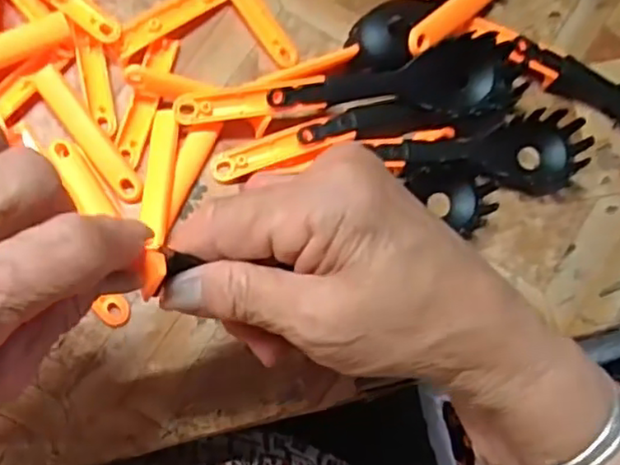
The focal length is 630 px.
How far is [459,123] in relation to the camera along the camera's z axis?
0.373 meters

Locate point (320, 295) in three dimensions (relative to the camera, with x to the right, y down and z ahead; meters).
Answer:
(0.002, 0.021, 0.204)

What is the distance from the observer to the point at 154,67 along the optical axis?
1.097ft

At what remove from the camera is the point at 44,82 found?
0.310 meters

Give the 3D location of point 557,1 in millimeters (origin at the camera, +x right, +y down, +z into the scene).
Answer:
(133, -125, 419)

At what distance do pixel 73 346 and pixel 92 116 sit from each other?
11.7 centimetres

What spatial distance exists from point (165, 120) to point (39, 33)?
0.076m

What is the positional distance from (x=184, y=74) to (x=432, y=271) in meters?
0.196

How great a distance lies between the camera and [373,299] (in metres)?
0.202

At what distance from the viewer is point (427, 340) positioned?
210 mm

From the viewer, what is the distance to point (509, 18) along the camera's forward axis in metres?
0.407

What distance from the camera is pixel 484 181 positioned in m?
0.366

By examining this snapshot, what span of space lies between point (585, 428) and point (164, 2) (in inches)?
10.94

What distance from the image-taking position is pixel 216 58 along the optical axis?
1.158 ft

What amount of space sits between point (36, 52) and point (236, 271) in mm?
184

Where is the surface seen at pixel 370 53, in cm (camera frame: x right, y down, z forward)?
(2.7, -8.9, 36.0)

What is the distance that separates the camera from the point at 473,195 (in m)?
0.364
